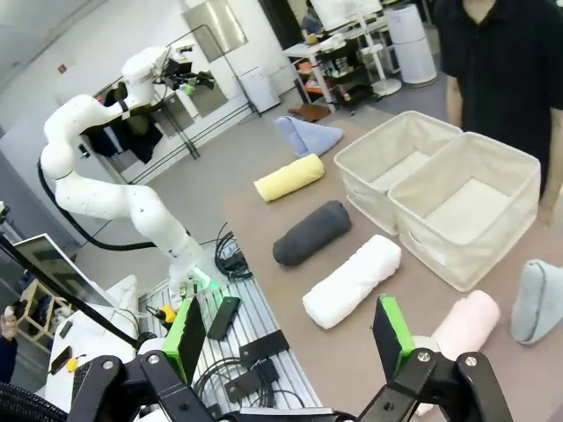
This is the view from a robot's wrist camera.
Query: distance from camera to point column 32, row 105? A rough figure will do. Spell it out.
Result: two hundred ninety-three centimetres
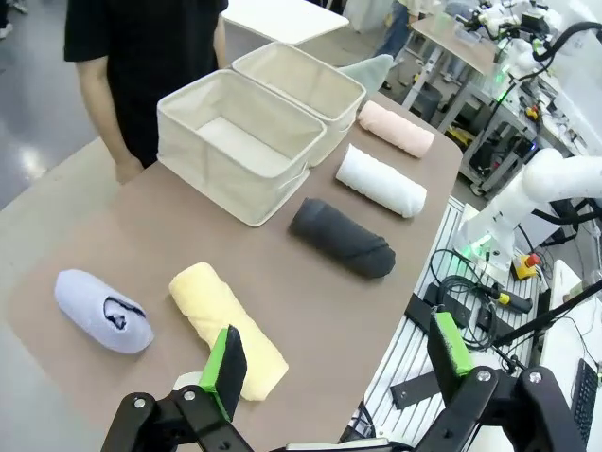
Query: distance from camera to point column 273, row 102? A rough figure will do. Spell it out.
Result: thirty-four centimetres
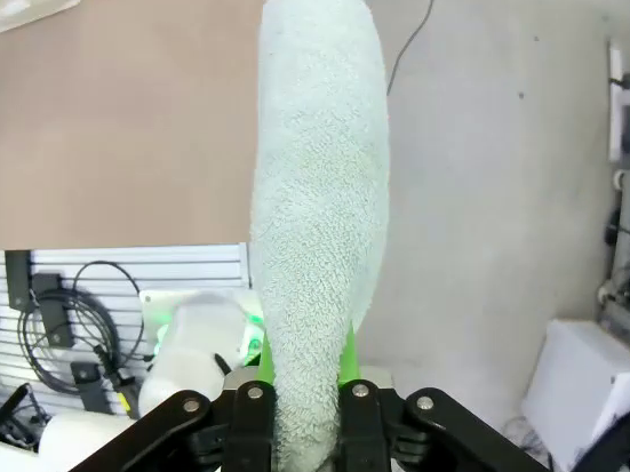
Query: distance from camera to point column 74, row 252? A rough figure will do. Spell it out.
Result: sixty-six centimetres
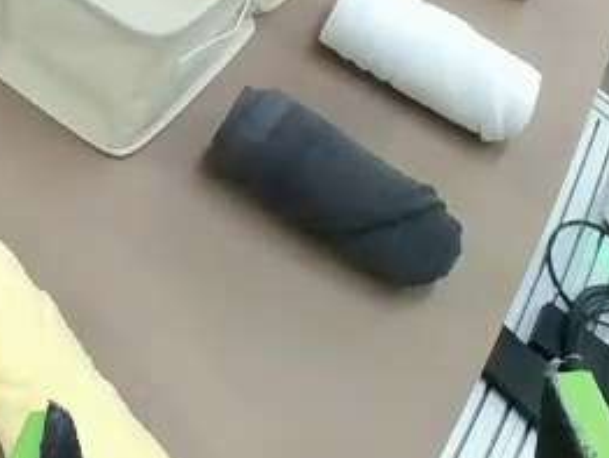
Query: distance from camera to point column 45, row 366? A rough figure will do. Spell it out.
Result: twenty-five centimetres
